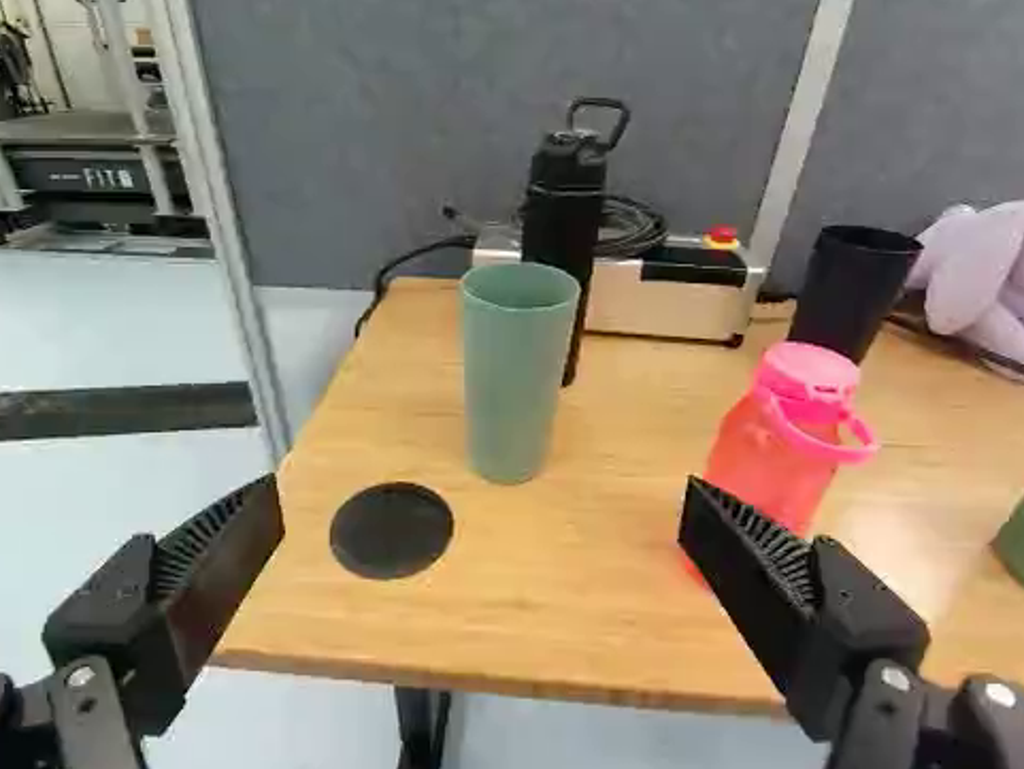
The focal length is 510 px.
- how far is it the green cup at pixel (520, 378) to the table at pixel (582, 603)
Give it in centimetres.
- Around 15.8cm
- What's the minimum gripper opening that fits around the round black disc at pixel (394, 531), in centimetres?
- Around 9.1cm
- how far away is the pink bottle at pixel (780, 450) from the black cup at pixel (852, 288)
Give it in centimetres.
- Around 31.1cm
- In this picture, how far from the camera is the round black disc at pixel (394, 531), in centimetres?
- Around 38.4cm
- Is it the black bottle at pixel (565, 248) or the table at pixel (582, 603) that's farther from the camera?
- The black bottle
